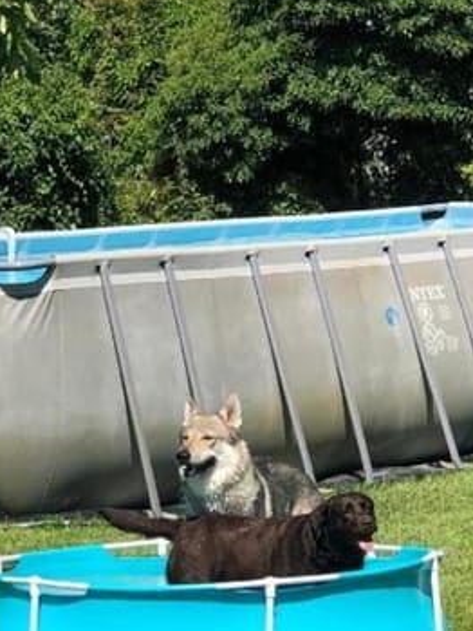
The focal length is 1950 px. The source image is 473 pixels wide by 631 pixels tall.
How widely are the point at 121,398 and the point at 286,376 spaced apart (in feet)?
5.51

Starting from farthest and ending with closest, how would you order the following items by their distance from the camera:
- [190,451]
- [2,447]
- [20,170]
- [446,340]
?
[20,170], [446,340], [2,447], [190,451]

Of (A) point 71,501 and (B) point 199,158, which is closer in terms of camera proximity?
(A) point 71,501

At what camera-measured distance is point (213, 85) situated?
96.9ft

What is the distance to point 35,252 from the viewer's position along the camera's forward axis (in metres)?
19.3

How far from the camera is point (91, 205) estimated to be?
2770 centimetres

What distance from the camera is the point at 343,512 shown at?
9.21 meters

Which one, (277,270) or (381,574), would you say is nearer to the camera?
(381,574)

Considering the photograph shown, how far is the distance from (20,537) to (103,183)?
14.0m

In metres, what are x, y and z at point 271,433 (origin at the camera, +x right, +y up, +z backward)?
(0.30, -1.00, -16.58)

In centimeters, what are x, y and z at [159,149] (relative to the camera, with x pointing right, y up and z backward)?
(-120, 260, -3058)

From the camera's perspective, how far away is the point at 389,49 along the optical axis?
28.7 m

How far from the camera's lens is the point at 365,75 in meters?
28.6

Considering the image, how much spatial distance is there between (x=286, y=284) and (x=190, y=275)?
1035 millimetres

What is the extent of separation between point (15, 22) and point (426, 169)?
20.0 m

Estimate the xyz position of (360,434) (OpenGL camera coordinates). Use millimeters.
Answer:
(1082, -1042, -17002)

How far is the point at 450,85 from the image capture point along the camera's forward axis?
28823 mm

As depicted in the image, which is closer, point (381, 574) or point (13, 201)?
point (381, 574)

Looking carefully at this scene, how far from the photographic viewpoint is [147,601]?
8.80 metres

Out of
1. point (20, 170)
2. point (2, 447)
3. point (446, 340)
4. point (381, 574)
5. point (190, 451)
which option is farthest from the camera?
point (20, 170)

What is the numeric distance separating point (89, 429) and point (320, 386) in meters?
2.41

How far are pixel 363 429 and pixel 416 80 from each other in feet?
40.5

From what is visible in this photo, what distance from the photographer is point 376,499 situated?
15.8 m
